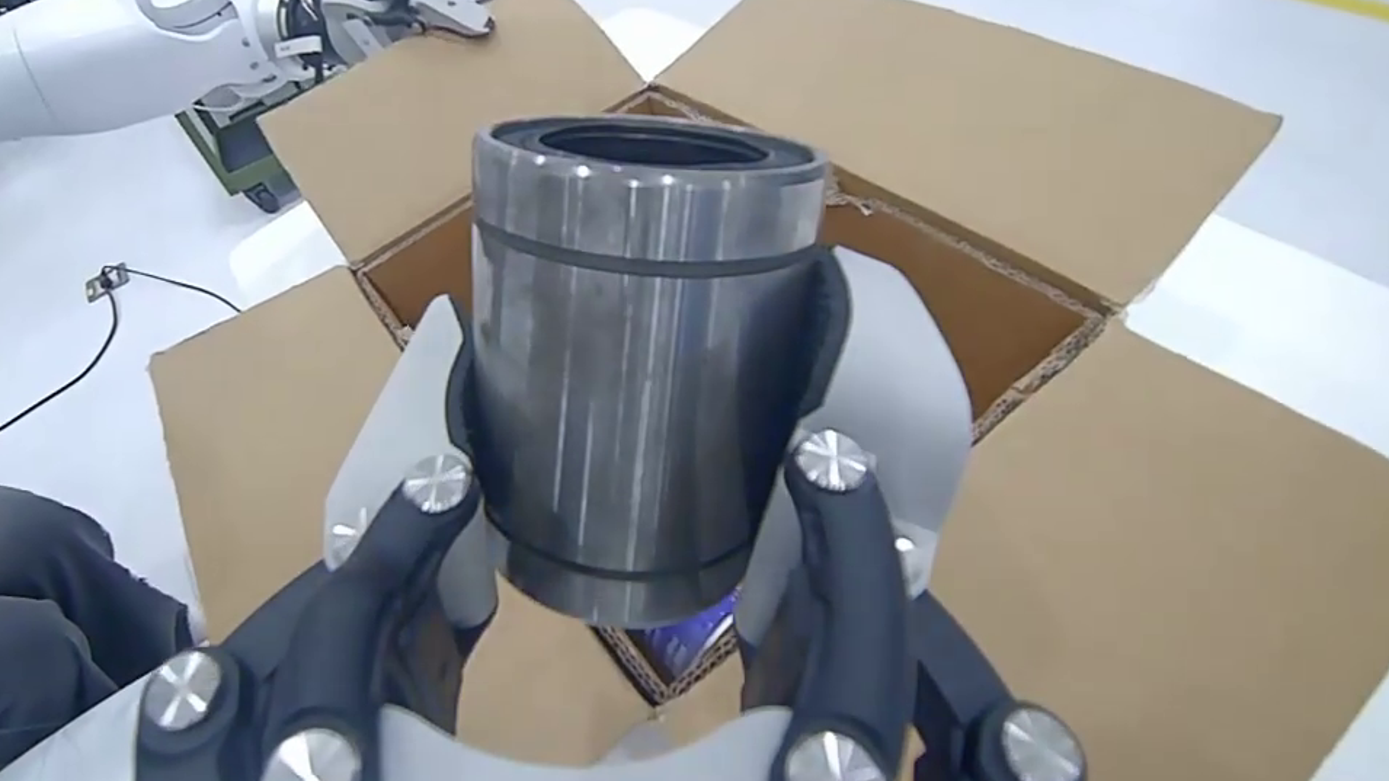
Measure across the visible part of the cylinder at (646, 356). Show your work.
Physical size ~ 7.8 cm
Endpoints: (641, 627), (651, 120)
Apparent size = sqrt((651 - 641)**2 + (627 - 120)**2) = 507 px
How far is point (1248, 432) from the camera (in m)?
0.22
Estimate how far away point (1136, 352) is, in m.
0.24
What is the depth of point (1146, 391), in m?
0.23
